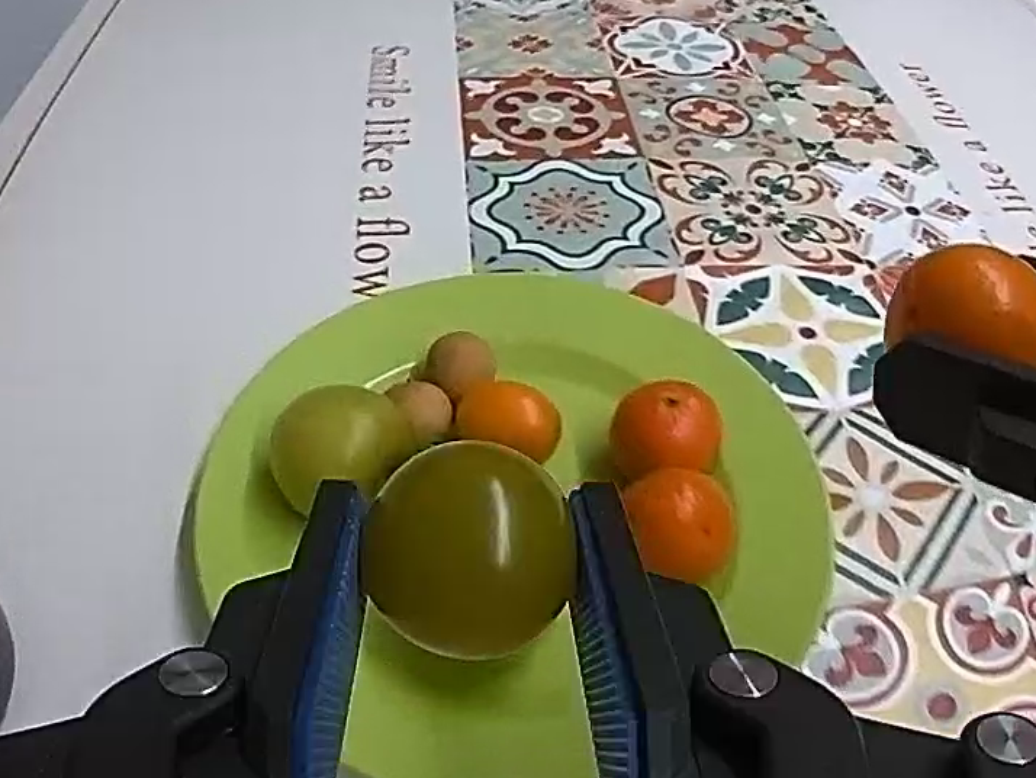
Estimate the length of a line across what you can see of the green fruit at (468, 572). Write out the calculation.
Physical span ≈ 2.8 cm
Opposite edges: (468, 441), (468, 658)
Span in the image = 658 − 441 = 217 px
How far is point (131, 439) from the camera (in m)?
0.336
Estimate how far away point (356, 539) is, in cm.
10.9
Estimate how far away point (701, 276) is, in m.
0.412
